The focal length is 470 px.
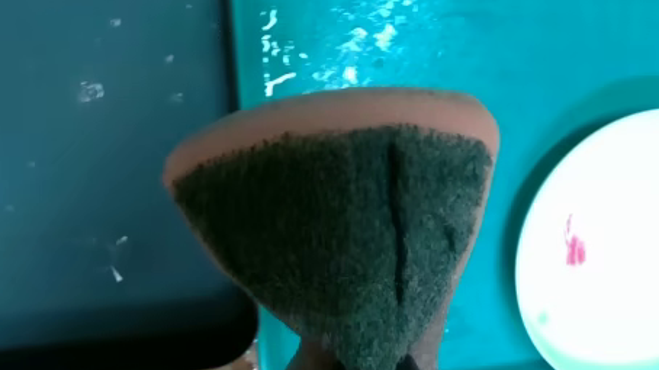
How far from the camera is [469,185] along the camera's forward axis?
0.264 ft

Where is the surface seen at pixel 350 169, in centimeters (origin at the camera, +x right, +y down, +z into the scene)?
(0.3, -0.2, 7.4)

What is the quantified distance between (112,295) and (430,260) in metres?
0.226

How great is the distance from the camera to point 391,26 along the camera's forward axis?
0.257m

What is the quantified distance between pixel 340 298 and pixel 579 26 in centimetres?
26.7

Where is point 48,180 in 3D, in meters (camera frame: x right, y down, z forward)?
(-0.138, -0.002, 0.246)

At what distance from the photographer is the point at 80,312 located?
0.843ft

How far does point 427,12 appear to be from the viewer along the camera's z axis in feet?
0.849

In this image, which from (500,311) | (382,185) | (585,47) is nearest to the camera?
(382,185)

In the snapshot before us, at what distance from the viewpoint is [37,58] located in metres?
0.237

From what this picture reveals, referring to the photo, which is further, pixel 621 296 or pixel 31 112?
pixel 621 296

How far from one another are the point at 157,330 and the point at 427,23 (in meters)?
0.224

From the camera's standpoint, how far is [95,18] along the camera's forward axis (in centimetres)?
23.7

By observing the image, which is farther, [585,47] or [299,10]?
[585,47]

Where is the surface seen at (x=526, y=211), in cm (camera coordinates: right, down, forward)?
(12.3, 1.6, 28.5)

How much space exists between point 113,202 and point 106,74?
0.207ft

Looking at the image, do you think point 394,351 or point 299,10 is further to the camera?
point 299,10

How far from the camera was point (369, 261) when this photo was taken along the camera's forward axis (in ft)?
0.252

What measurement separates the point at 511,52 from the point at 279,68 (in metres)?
0.133

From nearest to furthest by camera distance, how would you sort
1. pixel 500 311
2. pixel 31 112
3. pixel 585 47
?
pixel 31 112 < pixel 585 47 < pixel 500 311

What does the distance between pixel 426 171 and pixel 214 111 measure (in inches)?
7.56

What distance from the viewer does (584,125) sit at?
0.921 feet

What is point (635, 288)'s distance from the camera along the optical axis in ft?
0.980
